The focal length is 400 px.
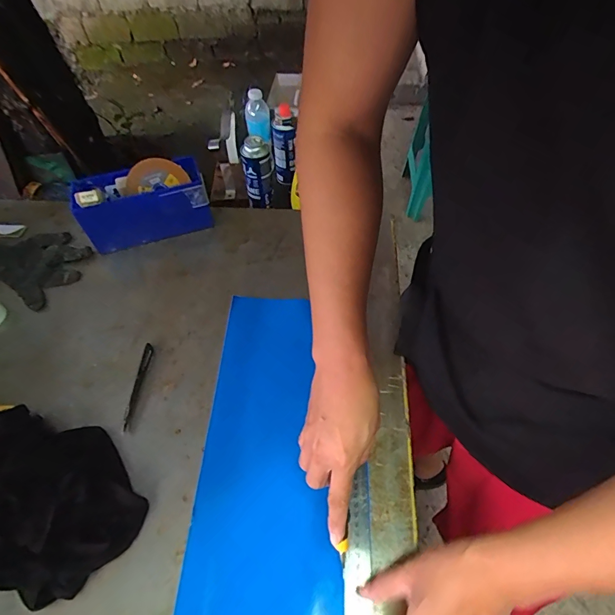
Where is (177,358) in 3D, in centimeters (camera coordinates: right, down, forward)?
(-18.9, 7.4, 57.6)

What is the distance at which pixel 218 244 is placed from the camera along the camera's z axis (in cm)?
71.1

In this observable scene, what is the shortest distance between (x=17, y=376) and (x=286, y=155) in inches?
29.60

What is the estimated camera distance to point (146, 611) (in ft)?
1.345

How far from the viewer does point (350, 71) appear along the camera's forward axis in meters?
0.310

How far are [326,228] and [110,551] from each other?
41.9 centimetres

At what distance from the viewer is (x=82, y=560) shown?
0.422 m

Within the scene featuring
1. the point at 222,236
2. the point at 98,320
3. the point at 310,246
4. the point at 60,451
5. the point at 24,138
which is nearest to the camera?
the point at 310,246

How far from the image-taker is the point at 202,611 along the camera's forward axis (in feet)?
1.349

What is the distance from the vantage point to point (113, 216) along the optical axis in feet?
2.133

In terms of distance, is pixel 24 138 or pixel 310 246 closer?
pixel 310 246

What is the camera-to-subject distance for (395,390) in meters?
0.546

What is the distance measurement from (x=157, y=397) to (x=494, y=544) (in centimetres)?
42.6

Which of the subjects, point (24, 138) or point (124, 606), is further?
point (24, 138)

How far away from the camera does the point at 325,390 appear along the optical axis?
1.292 feet

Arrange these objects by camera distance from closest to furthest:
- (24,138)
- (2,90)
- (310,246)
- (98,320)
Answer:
(310,246), (98,320), (2,90), (24,138)

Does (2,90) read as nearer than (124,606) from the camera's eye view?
No

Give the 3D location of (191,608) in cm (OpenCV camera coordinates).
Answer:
(-11.9, 31.0, 40.8)

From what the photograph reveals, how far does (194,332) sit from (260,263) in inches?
6.67

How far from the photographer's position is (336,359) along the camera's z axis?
39.1 centimetres

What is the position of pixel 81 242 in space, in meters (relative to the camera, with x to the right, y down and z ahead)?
(-0.399, -0.115, 0.701)

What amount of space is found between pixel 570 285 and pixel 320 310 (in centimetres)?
20.9

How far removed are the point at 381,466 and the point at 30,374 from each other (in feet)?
1.611
